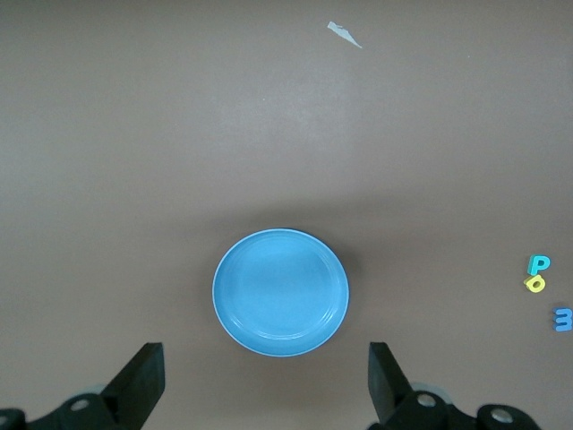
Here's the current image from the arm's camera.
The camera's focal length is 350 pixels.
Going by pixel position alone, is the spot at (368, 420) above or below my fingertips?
Below.
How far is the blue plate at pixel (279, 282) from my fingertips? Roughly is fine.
35 cm.
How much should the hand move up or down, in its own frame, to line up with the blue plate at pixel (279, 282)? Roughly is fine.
Down by 6 cm.
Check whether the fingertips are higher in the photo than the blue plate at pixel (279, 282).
No.
